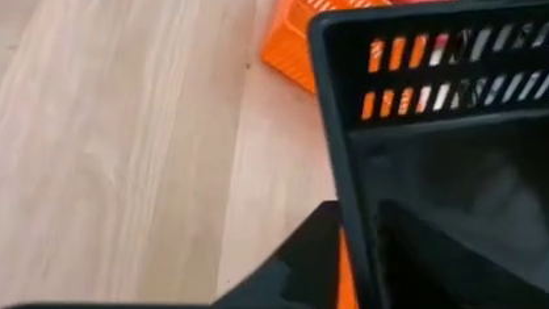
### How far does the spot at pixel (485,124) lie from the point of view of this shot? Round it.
approximately 6 in

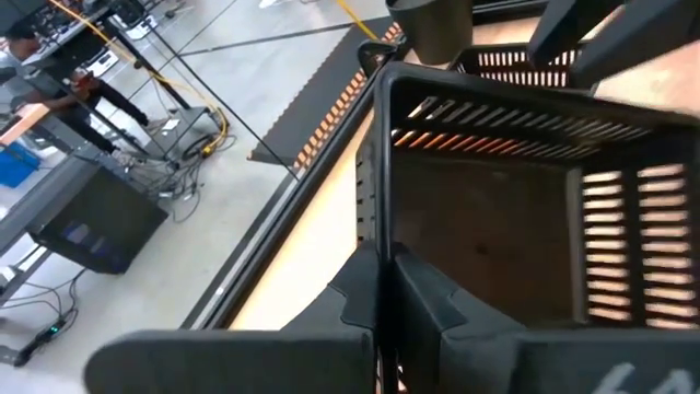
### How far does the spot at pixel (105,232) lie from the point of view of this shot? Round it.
approximately 80 in

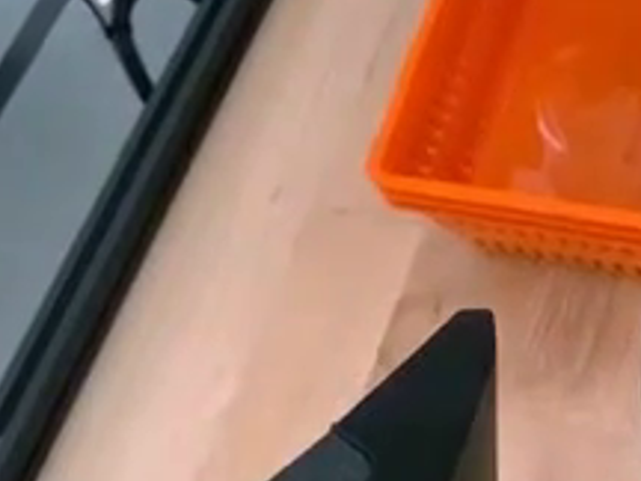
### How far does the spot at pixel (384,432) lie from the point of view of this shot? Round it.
approximately 3 in

